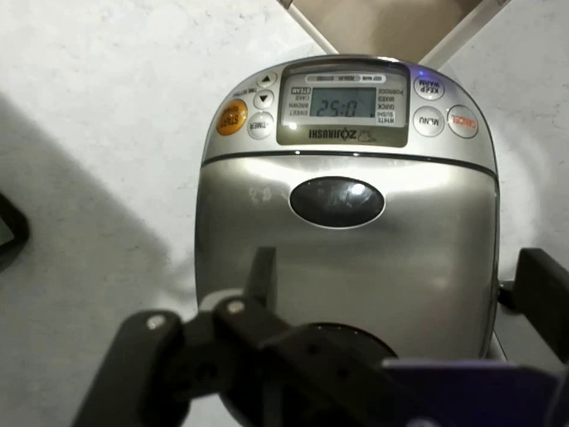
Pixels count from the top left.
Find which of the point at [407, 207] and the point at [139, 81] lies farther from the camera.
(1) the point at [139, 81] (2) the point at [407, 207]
(1) the point at [139, 81]
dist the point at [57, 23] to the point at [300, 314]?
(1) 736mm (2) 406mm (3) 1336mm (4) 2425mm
(2) 406mm
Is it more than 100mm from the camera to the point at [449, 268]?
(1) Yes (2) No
(1) Yes
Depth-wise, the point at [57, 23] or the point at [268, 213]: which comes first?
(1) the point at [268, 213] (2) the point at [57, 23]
(1) the point at [268, 213]
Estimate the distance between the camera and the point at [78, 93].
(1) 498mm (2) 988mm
(1) 498mm
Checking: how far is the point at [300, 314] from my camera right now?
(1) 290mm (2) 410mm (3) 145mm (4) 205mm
(1) 290mm
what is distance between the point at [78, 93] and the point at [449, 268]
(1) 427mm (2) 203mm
(1) 427mm
